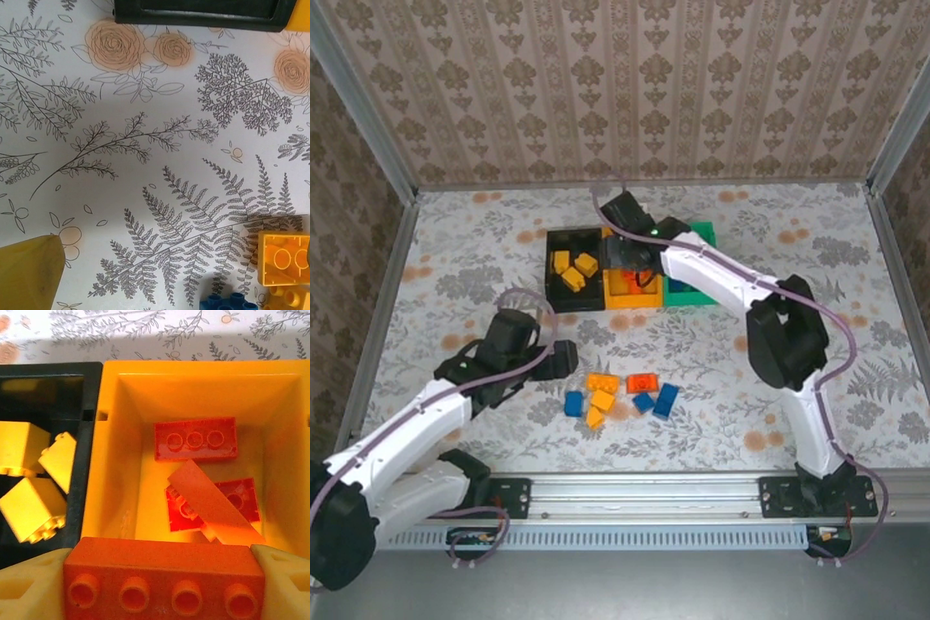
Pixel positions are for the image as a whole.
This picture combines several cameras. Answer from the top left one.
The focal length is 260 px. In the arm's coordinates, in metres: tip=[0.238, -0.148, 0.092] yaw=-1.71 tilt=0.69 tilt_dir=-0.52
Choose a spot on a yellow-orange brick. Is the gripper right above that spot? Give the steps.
Yellow-orange brick: pixel (284, 261)
Going straight down, the gripper lands at: (148, 224)
Gap right in the image ≈ 0.087 m
Gap up in the image ≈ -0.025 m
Image right, in the arm's axes = (cos(yaw), sin(yaw)) = (cos(-1.71), sin(-1.71)) = (-0.139, -0.990)
Image up, in the arm's axes = (-sin(yaw), cos(yaw)) = (0.990, -0.139)
Move = gap right × image right + gap up × image up = 0.087 × (-0.139, -0.990) + (-0.025) × (0.990, -0.139) = (-0.037, -0.083) m
New position = tip + move = (0.238, -0.148) + (-0.037, -0.083) = (0.201, -0.231) m
Length of the move = √((-0.037)² + (-0.083)²) = 0.091 m
Lined up (within 0.02 m)? 0.091 ≥ 0.02, so no
